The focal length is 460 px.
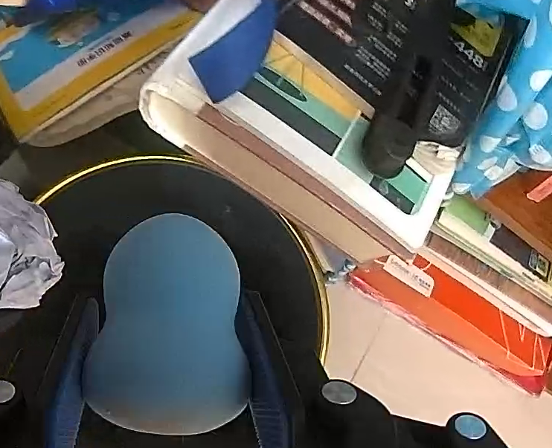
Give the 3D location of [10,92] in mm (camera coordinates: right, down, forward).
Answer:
(-234, -119, 349)

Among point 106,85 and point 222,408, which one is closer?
point 222,408

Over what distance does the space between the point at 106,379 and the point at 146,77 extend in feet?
1.098

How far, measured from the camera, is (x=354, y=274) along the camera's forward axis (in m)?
0.572

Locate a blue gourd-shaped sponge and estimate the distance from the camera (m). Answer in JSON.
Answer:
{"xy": [167, 325], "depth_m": 0.092}

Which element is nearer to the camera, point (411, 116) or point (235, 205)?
point (411, 116)

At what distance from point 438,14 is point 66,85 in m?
0.301

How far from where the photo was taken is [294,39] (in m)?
0.217

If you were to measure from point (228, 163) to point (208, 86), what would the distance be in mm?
65

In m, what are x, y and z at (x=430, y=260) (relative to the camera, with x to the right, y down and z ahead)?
(0.190, 0.045, 0.538)

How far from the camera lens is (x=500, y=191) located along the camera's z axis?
0.359m

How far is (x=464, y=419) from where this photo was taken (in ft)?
0.250

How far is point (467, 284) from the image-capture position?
54.2cm

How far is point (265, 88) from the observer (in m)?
0.215

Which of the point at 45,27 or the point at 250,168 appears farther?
the point at 45,27

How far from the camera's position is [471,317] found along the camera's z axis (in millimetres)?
533

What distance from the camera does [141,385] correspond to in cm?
8.7

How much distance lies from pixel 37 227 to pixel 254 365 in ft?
0.367

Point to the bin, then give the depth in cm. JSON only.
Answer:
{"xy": [314, 272], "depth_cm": 32.5}
